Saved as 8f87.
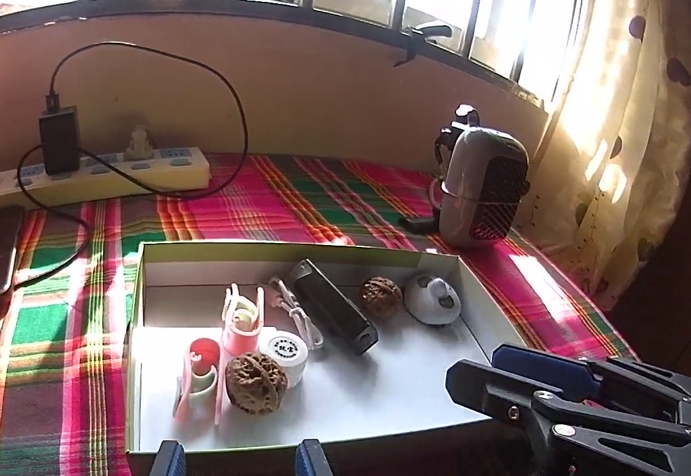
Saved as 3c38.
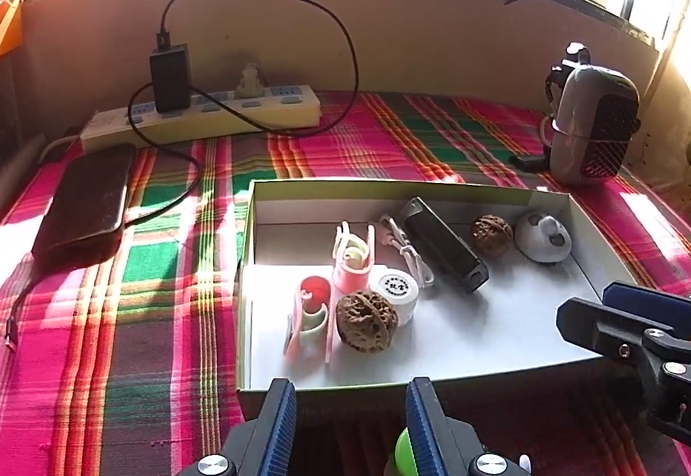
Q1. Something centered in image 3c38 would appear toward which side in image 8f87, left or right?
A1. left

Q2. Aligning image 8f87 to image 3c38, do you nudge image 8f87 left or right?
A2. right

